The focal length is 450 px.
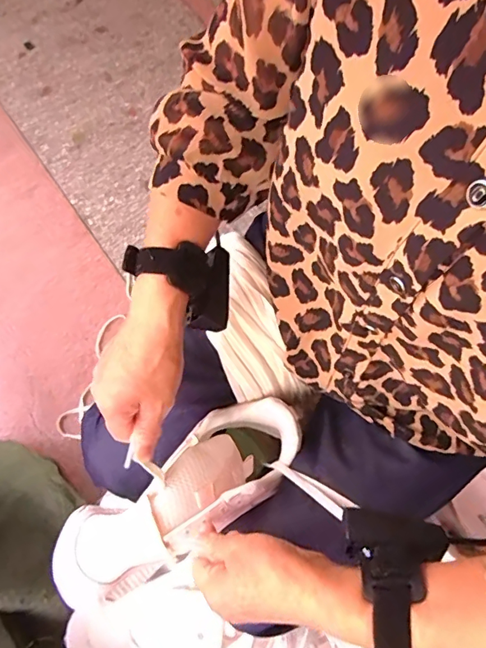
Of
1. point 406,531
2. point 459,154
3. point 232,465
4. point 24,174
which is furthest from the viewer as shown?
point 24,174

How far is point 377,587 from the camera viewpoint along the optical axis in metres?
0.266

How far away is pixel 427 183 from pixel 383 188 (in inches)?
0.88

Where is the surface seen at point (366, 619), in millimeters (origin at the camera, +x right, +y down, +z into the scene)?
(71, 171, 259)

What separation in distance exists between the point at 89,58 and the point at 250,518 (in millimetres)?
1174

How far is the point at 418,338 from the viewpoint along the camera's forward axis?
29.4cm

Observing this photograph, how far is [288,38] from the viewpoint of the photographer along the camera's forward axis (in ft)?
0.876

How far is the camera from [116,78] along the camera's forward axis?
3.689 ft

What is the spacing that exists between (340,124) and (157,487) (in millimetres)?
320

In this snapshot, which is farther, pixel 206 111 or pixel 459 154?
pixel 206 111

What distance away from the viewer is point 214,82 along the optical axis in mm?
307

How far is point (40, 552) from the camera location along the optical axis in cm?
57.9

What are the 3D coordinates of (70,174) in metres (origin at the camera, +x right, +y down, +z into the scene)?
(-0.399, -0.345, 1.039)

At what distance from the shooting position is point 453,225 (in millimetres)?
203

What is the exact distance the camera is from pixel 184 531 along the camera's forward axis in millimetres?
378

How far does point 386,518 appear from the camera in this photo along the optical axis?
1.077 ft

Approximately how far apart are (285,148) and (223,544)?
0.927 ft

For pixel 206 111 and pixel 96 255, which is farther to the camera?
pixel 96 255

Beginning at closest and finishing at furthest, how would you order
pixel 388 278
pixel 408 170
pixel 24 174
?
1. pixel 408 170
2. pixel 388 278
3. pixel 24 174

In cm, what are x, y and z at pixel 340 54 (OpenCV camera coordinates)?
(4.7, -12.9, 21.5)

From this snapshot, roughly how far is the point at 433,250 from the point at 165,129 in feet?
0.713

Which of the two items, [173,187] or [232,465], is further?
[232,465]

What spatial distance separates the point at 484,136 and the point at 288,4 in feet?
0.471
